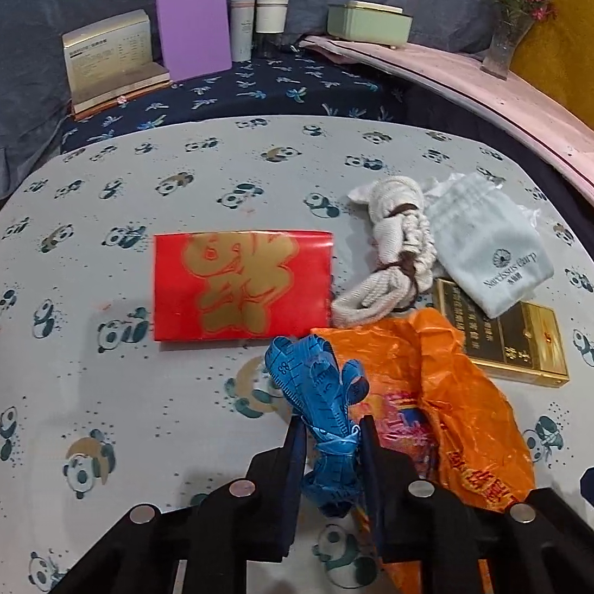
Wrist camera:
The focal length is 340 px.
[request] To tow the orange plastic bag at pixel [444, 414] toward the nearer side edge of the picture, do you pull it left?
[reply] no
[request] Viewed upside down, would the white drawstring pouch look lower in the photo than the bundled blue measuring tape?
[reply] yes
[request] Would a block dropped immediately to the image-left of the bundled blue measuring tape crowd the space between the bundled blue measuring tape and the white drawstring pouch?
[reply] no
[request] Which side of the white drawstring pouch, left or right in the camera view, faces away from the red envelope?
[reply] right
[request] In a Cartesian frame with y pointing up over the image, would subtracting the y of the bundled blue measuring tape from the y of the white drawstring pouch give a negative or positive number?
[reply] positive
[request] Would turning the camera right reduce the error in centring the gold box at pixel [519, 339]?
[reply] yes
